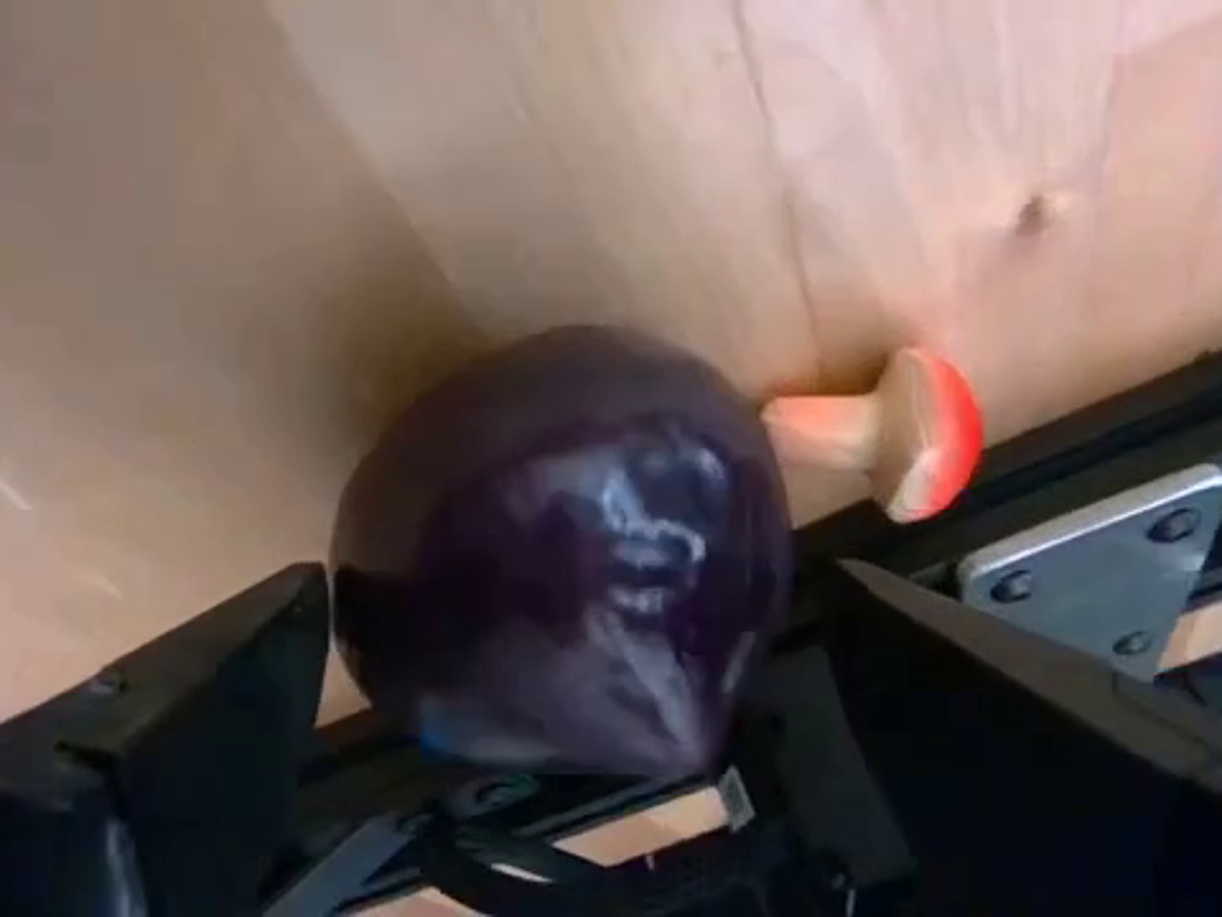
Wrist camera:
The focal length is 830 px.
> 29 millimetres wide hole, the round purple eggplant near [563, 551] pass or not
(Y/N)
N
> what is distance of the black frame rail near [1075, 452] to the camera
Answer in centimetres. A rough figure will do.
Seen from the camera, the black frame rail near [1075, 452] lies at a depth of 17 centimetres.
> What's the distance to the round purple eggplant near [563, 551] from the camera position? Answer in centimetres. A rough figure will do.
The depth of the round purple eggplant near [563, 551] is 10 centimetres.
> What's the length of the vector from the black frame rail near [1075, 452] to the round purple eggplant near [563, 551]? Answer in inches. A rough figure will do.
A string stretched from the black frame rail near [1075, 452] to the round purple eggplant near [563, 551] would measure 5 inches.
